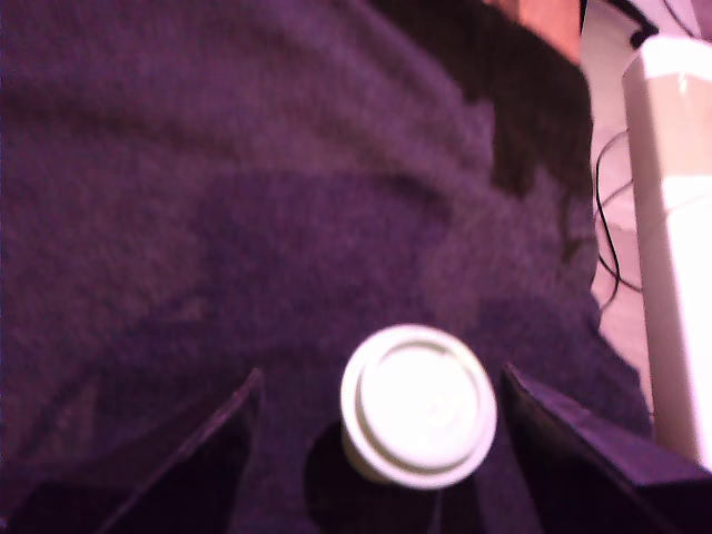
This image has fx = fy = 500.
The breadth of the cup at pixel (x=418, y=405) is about 3.6 cm.
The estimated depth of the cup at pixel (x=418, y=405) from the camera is 10.9 cm.
